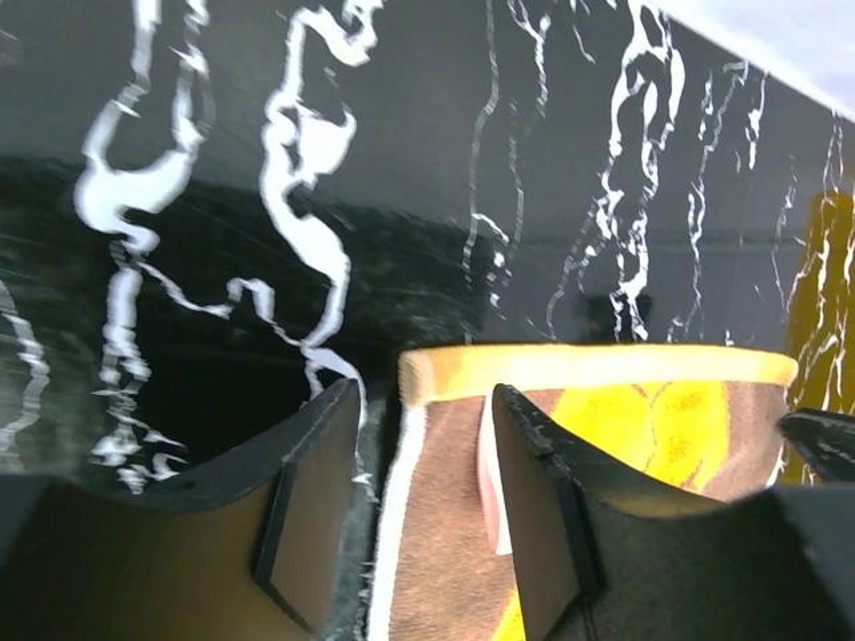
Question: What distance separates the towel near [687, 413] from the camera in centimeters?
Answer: 24.2cm

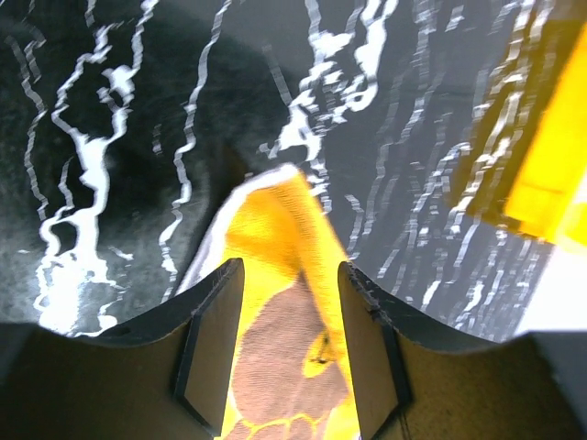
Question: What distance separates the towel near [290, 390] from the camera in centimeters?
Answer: 25.6cm

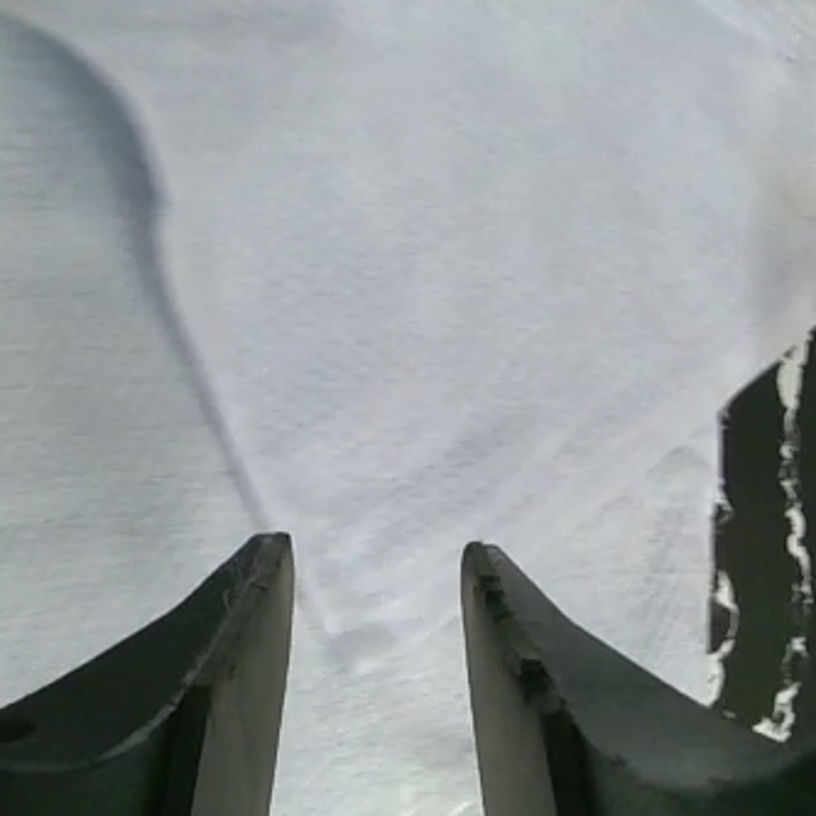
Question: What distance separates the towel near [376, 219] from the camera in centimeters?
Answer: 25.0cm

